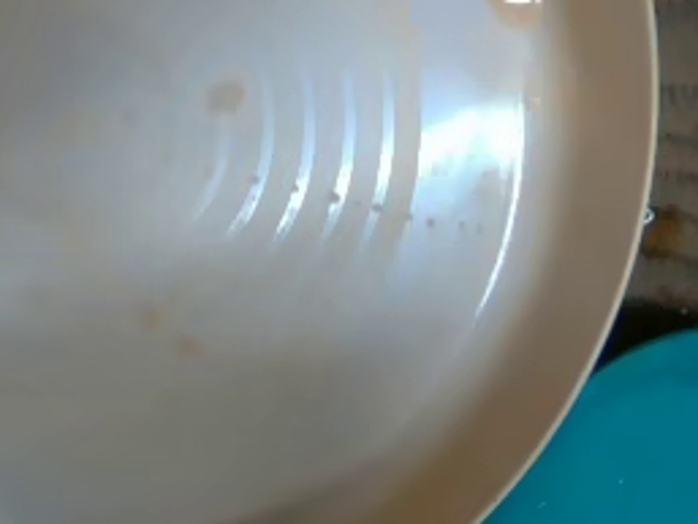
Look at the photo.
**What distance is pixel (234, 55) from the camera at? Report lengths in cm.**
16.1 cm

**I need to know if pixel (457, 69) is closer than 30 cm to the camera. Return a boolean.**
True

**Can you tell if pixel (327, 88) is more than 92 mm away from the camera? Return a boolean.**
True

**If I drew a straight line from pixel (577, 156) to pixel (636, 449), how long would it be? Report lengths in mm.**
70 mm

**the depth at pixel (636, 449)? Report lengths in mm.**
191 mm

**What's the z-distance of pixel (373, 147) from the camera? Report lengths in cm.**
16.7 cm

